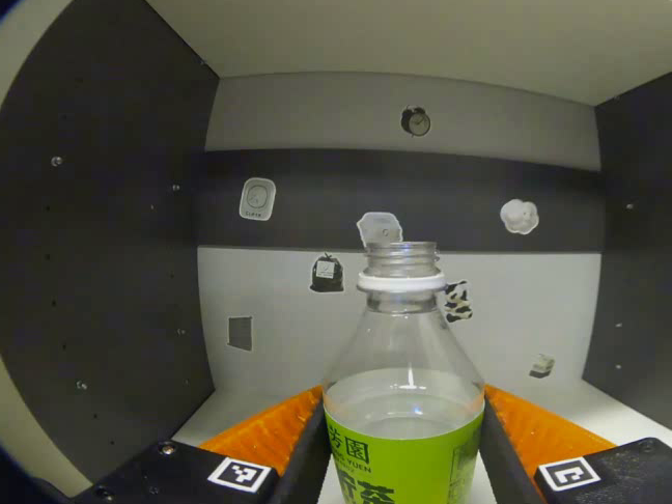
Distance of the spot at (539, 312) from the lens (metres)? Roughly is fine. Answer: 0.32
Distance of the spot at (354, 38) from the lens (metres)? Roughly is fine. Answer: 0.25
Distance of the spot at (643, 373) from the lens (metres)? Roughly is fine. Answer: 0.21
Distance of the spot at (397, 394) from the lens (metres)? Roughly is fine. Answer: 0.10
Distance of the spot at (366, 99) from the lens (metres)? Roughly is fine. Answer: 0.32
